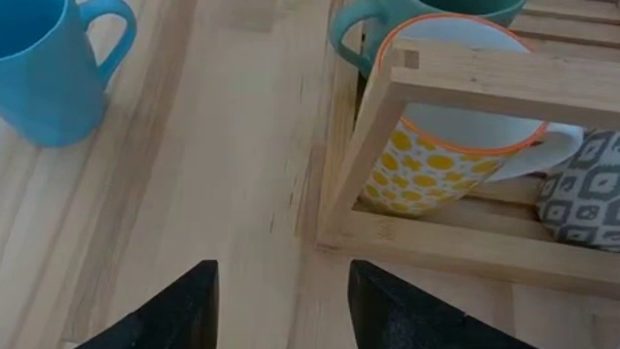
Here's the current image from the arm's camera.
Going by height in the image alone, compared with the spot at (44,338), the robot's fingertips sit higher.
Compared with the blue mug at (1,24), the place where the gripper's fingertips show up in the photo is lower.
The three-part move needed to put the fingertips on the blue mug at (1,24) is 180 mm to the left, 74 mm up and 217 mm forward.
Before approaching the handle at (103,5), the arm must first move 102 mm to the left and 83 mm up.
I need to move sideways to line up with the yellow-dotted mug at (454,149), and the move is 80 mm to the right.
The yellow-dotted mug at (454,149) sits 192 mm from the camera.
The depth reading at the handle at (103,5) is 263 mm.
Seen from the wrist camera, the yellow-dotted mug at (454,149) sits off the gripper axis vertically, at 15 mm up.
